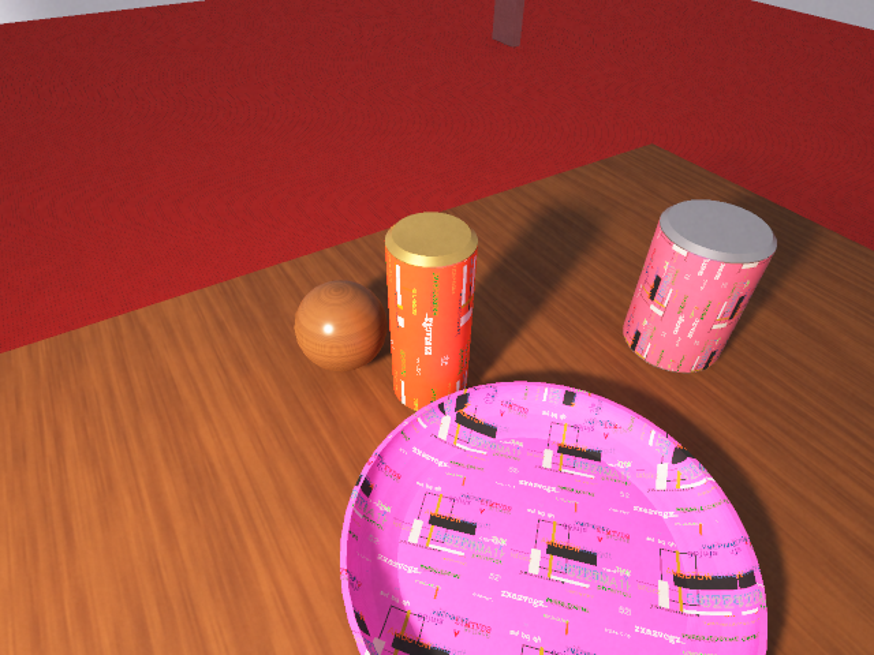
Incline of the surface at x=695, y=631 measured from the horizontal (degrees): 25
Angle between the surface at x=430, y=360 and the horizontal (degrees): 90
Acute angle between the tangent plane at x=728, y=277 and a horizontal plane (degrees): 90
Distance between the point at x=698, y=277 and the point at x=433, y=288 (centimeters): 18
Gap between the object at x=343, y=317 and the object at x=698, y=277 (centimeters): 19
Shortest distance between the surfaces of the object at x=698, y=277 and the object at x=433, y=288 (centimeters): 13
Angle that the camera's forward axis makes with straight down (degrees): 47
